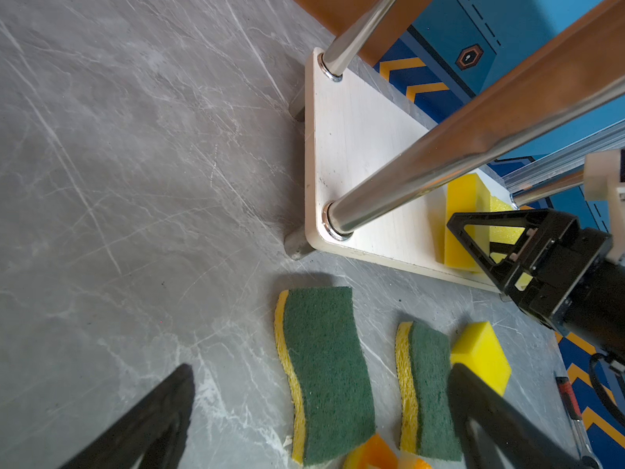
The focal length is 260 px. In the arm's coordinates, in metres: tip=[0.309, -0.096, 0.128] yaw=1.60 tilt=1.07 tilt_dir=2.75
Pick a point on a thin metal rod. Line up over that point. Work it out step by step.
Thin metal rod: pixel (570, 79)
Going straight down, the gripper lands at: (215, 377)
Offset right in the image ≈ 0.047 m
Offset up in the image ≈ 0.091 m
Image right, in the arm's axes = (cos(yaw), sin(yaw)) = (cos(1.60), sin(1.60)) = (-0.029, 1.000)
Image up, in the arm's axes = (-sin(yaw), cos(yaw)) = (-1.000, -0.029)
Move = offset right × image right + offset up × image up = 0.047 × (-0.029, 1.000) + 0.091 × (-1.000, -0.029) = (-0.092, 0.044) m
Target = tip + move = (0.309, -0.096) + (-0.092, 0.044) = (0.217, -0.052) m
Length of the move = √((-0.092)² + 0.044²) = 0.102 m
Lined up before the move (within 0.02 m)? 0.102 ≥ 0.02, so no
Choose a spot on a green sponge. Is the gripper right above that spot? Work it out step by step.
Green sponge: pixel (317, 341)
Going straight down, the gripper lands at: (215, 377)
Offset right in the image ≈ 0.066 m
Offset up in the image ≈ 0.022 m
Image right, in the arm's axes = (cos(yaw), sin(yaw)) = (cos(1.60), sin(1.60)) = (-0.029, 1.000)
Image up, in the arm's axes = (-sin(yaw), cos(yaw)) = (-1.000, -0.029)
Move = offset right × image right + offset up × image up = 0.066 × (-0.029, 1.000) + 0.022 × (-1.000, -0.029) = (-0.024, 0.065) m
Target = tip + move = (0.309, -0.096) + (-0.024, 0.065) = (0.285, -0.031) m
Length of the move = √((-0.024)² + 0.065²) = 0.069 m
Lined up (within 0.02 m)? 0.069 ≥ 0.02, so no
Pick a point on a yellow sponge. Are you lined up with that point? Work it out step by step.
Yellow sponge: pixel (476, 350)
Going straight down, the gripper lands at: (215, 377)
Offset right in the image ≈ 0.302 m
Offset up in the image ≈ 0.022 m
Image right, in the arm's axes = (cos(yaw), sin(yaw)) = (cos(1.60), sin(1.60)) = (-0.029, 1.000)
Image up, in the arm's axes = (-sin(yaw), cos(yaw)) = (-1.000, -0.029)
Move = offset right × image right + offset up × image up = 0.302 × (-0.029, 1.000) + 0.022 × (-1.000, -0.029) = (-0.031, 0.301) m
Target = tip + move = (0.309, -0.096) + (-0.031, 0.301) = (0.278, 0.205) m
Length of the move = √((-0.031)² + 0.301²) = 0.303 m
Lined up (within 0.02 m)? 0.303 ≥ 0.02, so no
